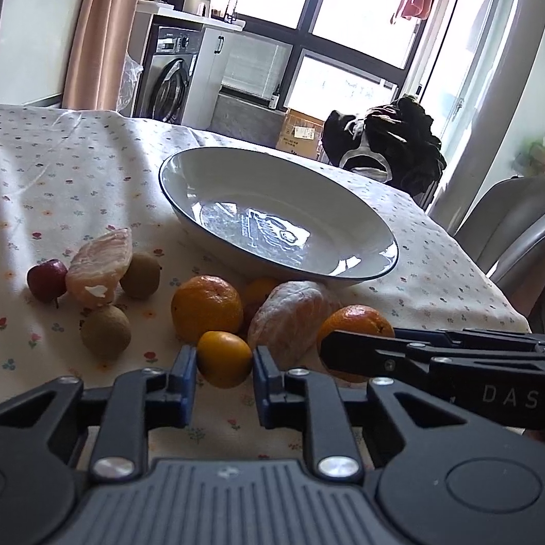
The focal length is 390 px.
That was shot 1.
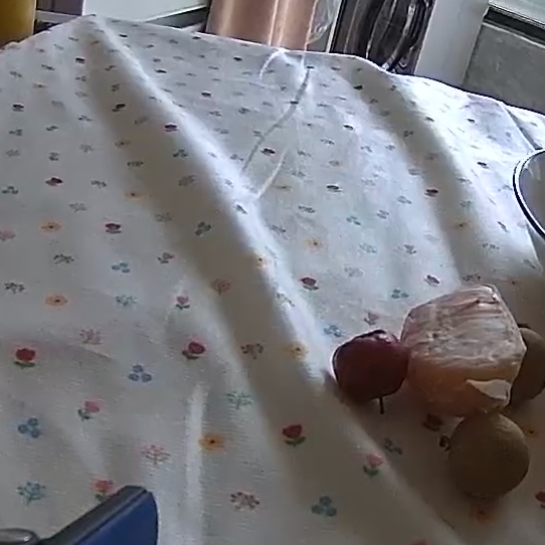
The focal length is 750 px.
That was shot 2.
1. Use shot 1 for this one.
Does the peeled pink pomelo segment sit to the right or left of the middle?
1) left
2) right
1) left
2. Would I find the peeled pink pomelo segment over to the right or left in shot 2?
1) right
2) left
1) right
